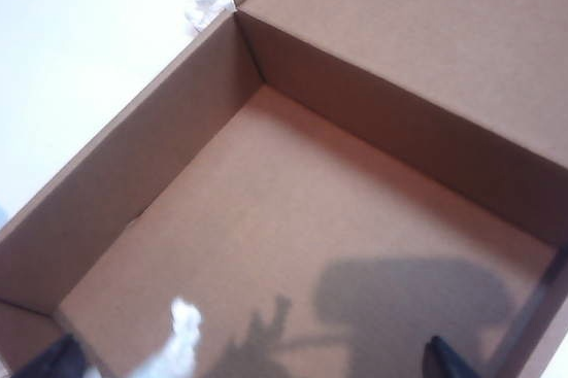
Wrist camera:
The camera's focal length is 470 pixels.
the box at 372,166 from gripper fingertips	17.0 cm.
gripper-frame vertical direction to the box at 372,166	Down.
